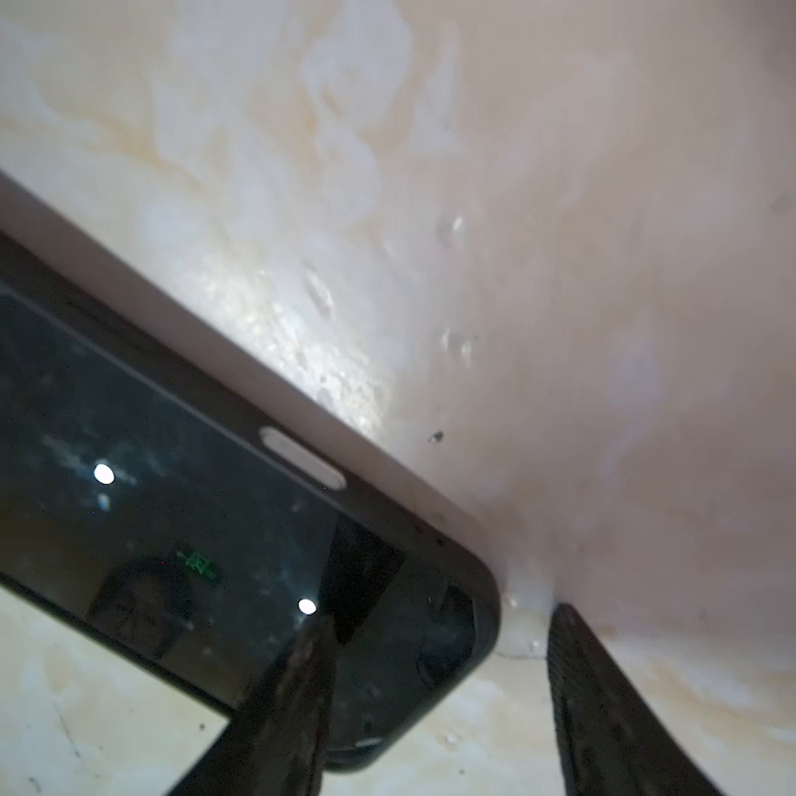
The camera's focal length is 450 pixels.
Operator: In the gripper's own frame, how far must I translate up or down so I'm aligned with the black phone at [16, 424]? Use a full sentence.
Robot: The up/down offset of the black phone at [16, 424] from the tool axis, in the tool frame, is 39 millimeters up.
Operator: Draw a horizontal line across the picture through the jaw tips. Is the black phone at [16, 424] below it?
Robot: No.
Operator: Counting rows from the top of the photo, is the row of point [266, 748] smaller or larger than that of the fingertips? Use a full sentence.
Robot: The row number is larger for point [266, 748].
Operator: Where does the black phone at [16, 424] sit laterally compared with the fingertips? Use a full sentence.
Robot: The lateral offset of the black phone at [16, 424] from the gripper fingertips is 85 millimeters to the left.
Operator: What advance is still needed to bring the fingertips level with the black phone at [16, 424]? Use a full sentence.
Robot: The remaining forward travel before the fingers are even with the black phone at [16, 424] is 16 millimeters.
